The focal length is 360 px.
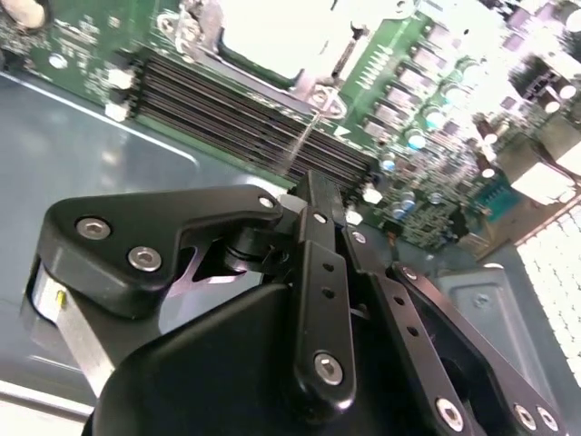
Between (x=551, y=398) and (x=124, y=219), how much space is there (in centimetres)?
17.8

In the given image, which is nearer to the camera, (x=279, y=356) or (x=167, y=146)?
(x=279, y=356)

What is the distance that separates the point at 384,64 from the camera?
17.5cm

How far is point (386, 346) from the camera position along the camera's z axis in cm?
8.3

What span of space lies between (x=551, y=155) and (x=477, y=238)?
0.058m

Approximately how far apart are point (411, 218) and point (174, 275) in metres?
0.195

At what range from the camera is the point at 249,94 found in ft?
0.634

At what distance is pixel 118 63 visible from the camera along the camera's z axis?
17.4cm

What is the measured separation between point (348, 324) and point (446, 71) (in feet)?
0.487

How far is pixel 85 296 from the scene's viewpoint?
2.79 inches

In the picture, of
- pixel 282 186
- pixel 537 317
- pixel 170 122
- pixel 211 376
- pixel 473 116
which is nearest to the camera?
pixel 211 376

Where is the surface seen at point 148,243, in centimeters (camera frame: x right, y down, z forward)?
(-3.0, 0.6, 7.7)

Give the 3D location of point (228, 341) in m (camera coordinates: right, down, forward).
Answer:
(-0.012, 0.025, 0.069)

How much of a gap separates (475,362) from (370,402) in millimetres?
40

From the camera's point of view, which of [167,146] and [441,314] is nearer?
[441,314]

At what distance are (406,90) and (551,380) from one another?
0.475 ft

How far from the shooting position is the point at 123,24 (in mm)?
178

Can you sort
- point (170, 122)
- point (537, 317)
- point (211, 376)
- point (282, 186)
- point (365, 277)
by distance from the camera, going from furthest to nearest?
1. point (282, 186)
2. point (170, 122)
3. point (537, 317)
4. point (365, 277)
5. point (211, 376)

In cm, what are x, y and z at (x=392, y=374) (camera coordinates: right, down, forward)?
(2.2, 3.4, 7.7)

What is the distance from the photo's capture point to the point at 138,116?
209 mm

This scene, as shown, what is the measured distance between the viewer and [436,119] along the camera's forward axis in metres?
0.182

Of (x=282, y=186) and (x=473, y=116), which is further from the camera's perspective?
(x=282, y=186)

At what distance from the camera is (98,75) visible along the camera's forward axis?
0.652ft
